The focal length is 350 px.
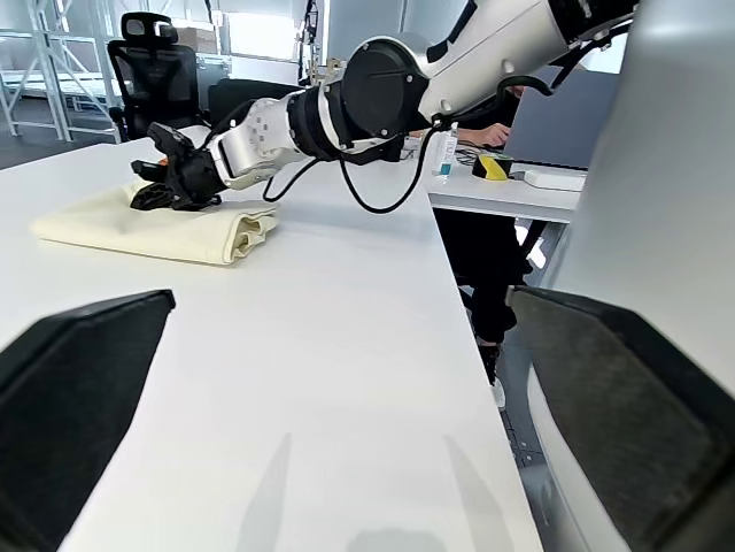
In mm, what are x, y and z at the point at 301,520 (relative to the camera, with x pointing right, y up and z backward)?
(-31, -112, -169)

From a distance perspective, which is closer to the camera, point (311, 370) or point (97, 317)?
point (97, 317)

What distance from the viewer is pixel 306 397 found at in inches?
9.28

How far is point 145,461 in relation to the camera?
18.6 centimetres

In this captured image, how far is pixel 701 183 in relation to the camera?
11.4 centimetres

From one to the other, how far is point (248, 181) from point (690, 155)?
43.2 cm

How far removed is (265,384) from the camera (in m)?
0.242

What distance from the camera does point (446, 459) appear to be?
0.674 ft

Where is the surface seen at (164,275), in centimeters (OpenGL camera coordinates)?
(-20.1, 1.5, -35.1)

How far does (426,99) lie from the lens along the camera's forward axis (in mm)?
336

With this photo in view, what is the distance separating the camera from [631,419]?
2.24 inches

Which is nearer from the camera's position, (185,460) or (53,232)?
(185,460)

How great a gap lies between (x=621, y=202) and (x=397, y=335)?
0.635 ft

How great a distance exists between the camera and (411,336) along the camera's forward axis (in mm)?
307

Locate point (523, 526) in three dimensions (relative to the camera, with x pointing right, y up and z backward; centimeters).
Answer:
(8.1, -12.0, -17.7)

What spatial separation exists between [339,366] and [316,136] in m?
0.259

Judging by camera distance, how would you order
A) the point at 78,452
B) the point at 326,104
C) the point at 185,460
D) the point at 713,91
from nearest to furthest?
the point at 78,452 < the point at 713,91 < the point at 185,460 < the point at 326,104

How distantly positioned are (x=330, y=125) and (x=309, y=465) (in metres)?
0.325

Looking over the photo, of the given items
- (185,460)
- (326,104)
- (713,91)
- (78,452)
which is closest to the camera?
(78,452)

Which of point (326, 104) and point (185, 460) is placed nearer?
point (185, 460)

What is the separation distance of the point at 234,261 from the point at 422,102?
0.843ft

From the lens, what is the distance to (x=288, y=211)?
0.551 m

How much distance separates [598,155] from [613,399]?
0.159 metres
